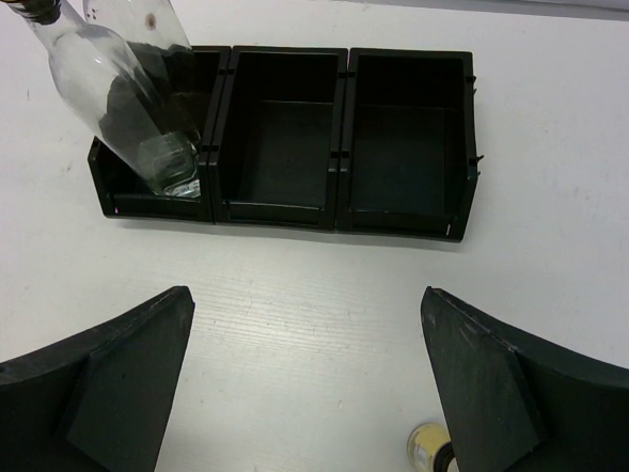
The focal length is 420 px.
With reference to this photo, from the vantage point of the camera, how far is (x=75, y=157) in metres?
0.492

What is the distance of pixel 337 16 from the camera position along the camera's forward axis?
541mm

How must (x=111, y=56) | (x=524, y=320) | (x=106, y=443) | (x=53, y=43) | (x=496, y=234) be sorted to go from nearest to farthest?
(x=106, y=443)
(x=53, y=43)
(x=111, y=56)
(x=524, y=320)
(x=496, y=234)

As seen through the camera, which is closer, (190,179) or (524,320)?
(524,320)

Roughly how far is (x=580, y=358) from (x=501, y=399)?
0.017 meters

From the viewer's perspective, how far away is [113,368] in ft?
0.301

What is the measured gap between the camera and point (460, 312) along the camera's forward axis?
113 millimetres

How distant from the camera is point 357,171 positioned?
45.9 centimetres

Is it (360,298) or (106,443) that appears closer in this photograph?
(106,443)

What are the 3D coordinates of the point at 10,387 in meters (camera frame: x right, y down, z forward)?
(-0.046, 0.023, 0.061)

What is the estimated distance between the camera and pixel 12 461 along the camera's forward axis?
0.206 ft

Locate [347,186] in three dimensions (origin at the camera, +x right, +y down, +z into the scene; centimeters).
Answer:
(3.0, -4.5, 38.1)

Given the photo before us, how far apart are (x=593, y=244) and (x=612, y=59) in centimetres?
23.5

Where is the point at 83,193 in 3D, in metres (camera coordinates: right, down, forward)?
(-0.265, -0.048, 0.474)

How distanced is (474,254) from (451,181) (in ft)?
0.252

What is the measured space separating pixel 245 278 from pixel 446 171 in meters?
0.237

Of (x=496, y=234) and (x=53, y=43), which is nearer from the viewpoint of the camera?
(x=53, y=43)

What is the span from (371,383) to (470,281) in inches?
5.43

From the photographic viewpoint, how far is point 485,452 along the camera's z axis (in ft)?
0.311

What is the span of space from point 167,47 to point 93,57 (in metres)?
0.081

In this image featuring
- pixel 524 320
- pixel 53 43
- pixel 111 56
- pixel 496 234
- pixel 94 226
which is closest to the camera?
pixel 53 43

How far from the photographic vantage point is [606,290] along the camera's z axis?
40.1cm

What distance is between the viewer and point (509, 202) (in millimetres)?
438
